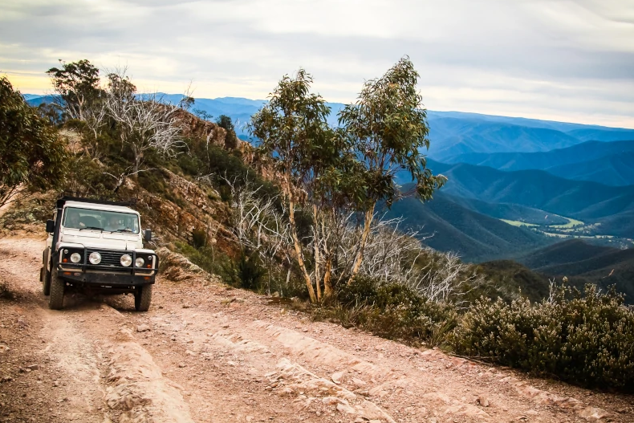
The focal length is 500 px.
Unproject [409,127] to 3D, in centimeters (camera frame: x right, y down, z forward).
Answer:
(188, -170, 1013)

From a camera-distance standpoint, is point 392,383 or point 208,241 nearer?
point 392,383

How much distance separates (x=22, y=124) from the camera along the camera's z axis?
1002 cm

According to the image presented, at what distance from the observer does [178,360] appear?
265 inches

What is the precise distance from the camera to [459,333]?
25.4 ft

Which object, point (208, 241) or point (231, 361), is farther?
point (208, 241)

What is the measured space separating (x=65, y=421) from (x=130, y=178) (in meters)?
22.5

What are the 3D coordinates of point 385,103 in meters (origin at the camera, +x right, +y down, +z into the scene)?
(1.43, -2.23, 10.43)

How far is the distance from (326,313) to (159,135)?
78.8 feet

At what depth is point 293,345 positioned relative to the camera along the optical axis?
24.6ft

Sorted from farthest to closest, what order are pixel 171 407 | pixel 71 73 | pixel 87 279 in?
1. pixel 71 73
2. pixel 87 279
3. pixel 171 407

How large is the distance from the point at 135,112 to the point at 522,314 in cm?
2895

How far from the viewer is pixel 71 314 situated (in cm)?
897

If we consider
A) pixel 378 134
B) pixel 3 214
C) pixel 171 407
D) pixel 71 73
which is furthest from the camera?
pixel 71 73

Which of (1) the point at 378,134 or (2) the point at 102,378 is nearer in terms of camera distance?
(2) the point at 102,378

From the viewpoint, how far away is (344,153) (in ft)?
36.7

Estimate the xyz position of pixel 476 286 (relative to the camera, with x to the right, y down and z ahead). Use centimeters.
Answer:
(928, 440, 2885)

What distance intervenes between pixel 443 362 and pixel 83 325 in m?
5.74

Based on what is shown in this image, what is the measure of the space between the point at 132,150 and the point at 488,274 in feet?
87.5

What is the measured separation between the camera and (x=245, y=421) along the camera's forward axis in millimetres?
4869

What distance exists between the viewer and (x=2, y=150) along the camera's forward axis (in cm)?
980

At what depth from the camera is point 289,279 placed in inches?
589

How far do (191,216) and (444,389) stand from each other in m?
22.3
